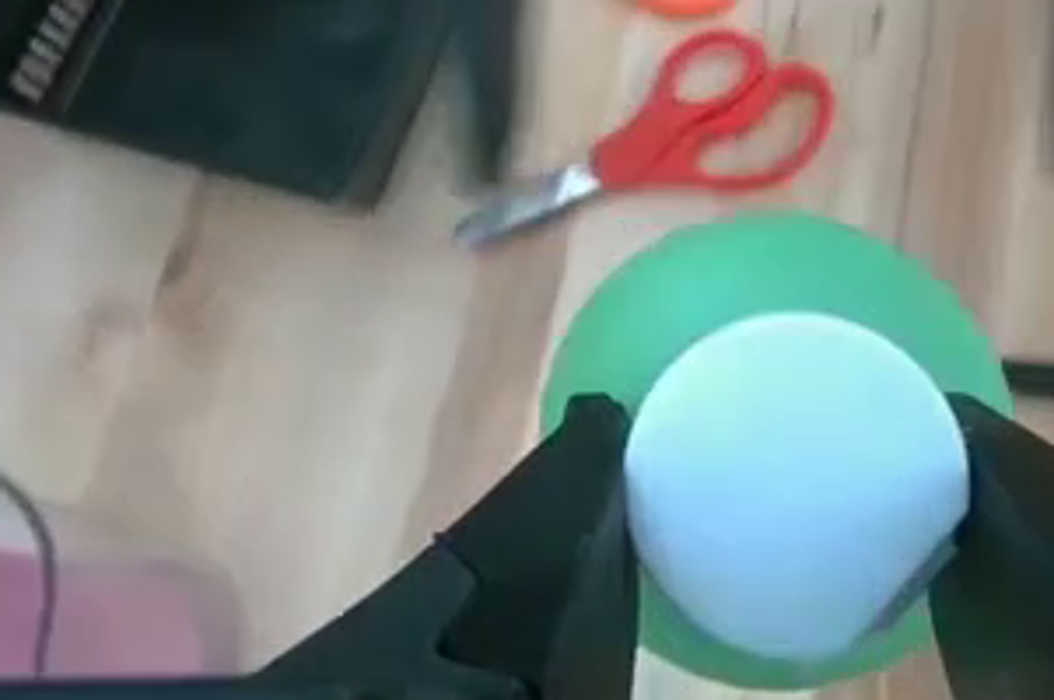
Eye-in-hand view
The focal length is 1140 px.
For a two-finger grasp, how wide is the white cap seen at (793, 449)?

2.6 centimetres

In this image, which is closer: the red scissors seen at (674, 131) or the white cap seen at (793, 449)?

The white cap

